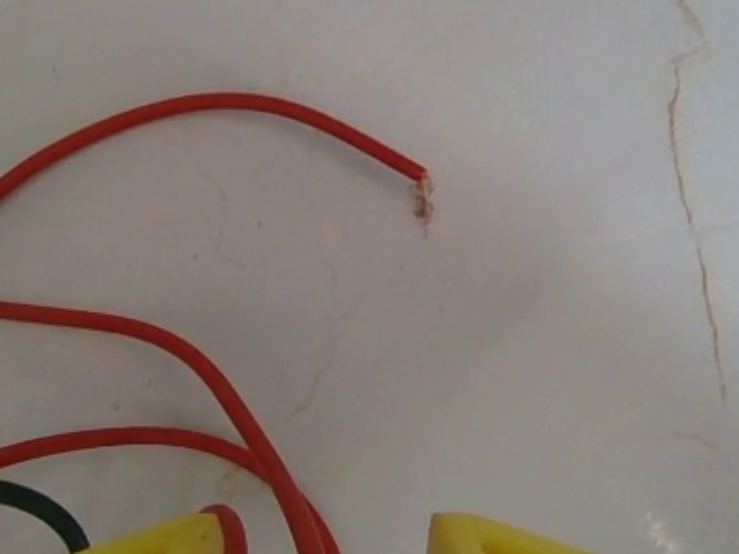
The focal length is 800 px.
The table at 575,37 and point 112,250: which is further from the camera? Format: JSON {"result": "table at 575,37"}
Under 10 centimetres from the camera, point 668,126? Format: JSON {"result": false}
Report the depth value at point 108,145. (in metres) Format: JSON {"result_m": 0.150}
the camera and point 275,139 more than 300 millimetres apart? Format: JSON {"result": false}
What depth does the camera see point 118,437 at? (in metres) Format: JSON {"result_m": 0.144}
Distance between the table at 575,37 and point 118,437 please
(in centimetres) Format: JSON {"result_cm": 12.3}
